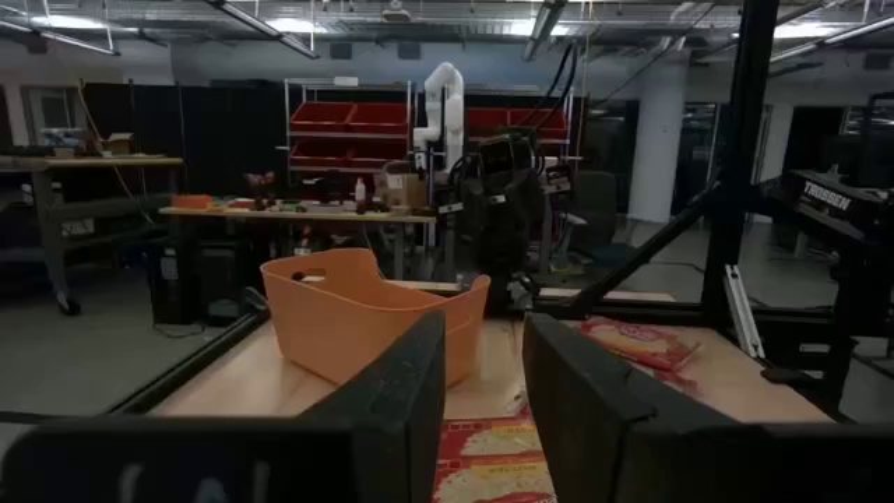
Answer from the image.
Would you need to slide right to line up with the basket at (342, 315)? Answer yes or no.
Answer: no
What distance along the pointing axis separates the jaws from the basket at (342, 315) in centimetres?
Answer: 34.3 centimeters
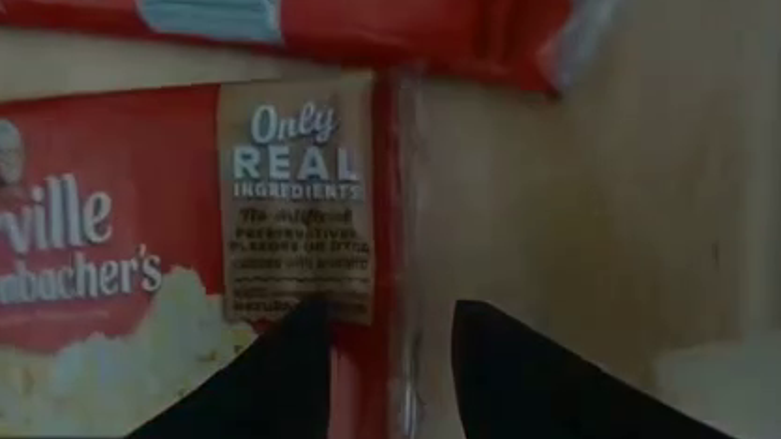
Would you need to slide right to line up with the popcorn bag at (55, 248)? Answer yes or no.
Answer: no
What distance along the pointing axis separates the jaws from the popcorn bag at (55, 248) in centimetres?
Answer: 1.4 centimeters
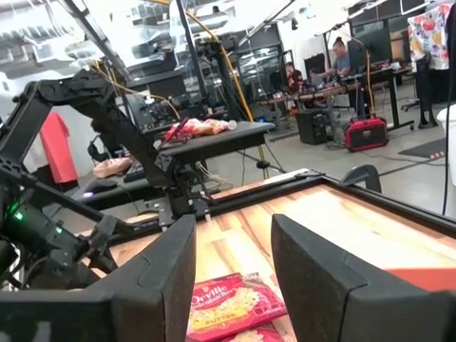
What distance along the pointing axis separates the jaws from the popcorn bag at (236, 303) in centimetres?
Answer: 20.5 centimeters
